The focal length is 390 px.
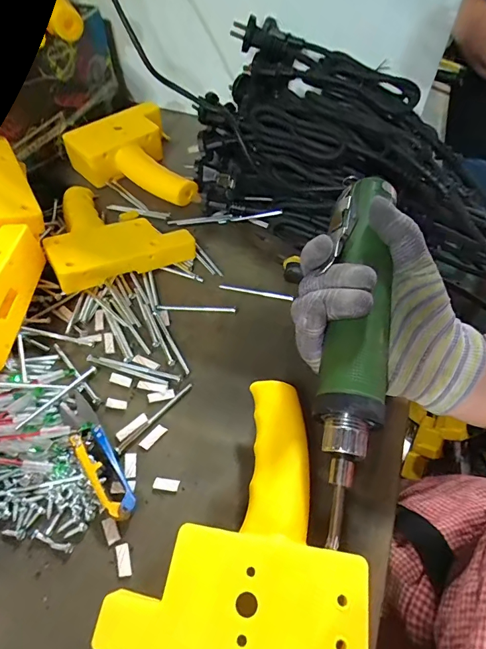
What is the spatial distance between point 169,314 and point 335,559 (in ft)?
0.752

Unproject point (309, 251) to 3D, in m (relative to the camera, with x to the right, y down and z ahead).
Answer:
(0.045, -0.048, 0.260)

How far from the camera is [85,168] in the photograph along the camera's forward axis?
453mm

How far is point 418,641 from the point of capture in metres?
0.271

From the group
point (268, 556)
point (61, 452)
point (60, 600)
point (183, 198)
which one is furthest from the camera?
point (183, 198)

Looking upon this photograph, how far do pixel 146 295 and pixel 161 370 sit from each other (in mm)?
84

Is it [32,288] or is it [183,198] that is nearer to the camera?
[32,288]

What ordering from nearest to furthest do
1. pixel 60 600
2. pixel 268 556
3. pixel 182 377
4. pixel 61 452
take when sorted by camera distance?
pixel 268 556
pixel 60 600
pixel 61 452
pixel 182 377

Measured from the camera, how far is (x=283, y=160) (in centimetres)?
40.2

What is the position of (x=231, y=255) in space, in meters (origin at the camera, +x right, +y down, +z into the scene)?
(-0.012, -0.070, 0.396)

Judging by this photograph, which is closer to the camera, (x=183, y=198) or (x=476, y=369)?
(x=476, y=369)

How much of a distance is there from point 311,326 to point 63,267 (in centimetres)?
21.9

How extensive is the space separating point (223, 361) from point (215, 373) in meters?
0.013

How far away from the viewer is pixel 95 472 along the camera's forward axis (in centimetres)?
25.7

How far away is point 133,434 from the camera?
0.282m

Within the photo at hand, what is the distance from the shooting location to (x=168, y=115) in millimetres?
539

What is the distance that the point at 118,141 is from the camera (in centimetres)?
44.6

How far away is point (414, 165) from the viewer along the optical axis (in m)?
0.381

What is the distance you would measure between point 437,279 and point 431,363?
5.6 cm

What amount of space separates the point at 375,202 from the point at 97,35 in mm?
429

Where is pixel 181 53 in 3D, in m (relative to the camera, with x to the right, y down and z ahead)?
(-0.074, -0.326, 0.475)

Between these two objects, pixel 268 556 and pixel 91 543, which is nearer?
pixel 268 556

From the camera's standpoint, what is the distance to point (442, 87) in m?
0.598
